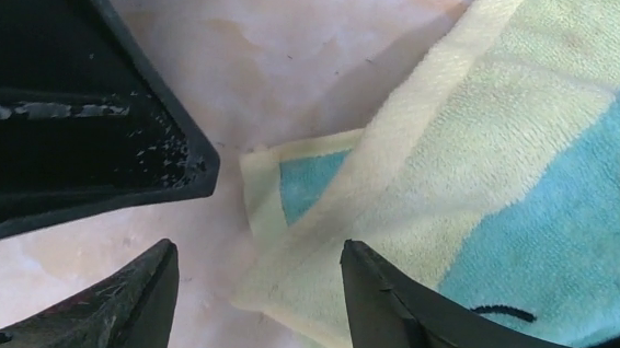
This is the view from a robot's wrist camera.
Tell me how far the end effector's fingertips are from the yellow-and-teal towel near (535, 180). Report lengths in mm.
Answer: 89
